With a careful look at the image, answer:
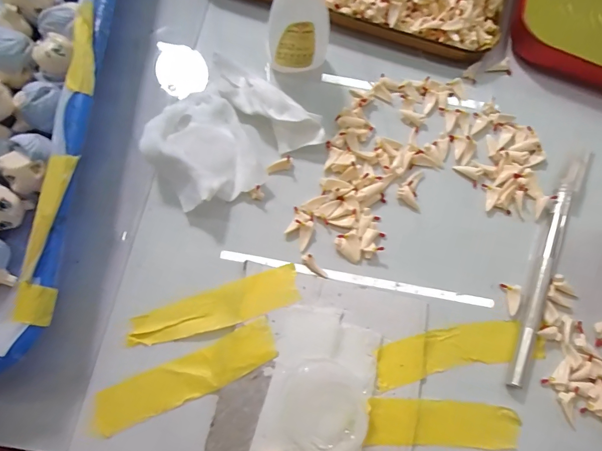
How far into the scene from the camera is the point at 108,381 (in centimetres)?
16.4

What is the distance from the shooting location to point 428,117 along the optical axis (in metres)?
0.22

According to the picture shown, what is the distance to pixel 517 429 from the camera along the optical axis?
168 mm

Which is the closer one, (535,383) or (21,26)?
(535,383)

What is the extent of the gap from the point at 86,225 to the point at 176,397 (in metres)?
0.09

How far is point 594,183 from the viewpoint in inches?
8.43

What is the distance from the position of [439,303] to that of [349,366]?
0.192 ft

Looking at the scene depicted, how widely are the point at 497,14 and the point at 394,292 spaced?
196 mm

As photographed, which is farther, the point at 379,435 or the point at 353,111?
the point at 353,111

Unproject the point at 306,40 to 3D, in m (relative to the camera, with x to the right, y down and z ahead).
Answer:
(0.003, -0.101, 0.200)

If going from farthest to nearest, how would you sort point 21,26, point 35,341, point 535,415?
point 21,26 → point 535,415 → point 35,341

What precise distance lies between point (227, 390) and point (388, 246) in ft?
0.35

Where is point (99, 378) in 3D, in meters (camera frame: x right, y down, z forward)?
(-0.094, 0.071, 0.165)

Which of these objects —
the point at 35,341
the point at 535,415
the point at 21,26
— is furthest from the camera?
the point at 21,26

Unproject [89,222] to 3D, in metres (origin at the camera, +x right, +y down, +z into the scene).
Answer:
(-0.101, -0.001, 0.173)

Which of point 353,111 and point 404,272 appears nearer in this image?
point 404,272

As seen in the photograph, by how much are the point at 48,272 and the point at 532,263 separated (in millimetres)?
236

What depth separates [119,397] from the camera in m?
0.16

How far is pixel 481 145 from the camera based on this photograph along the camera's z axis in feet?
0.71

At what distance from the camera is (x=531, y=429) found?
0.17m

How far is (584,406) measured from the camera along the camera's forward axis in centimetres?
17.2

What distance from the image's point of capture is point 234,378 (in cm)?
16.5
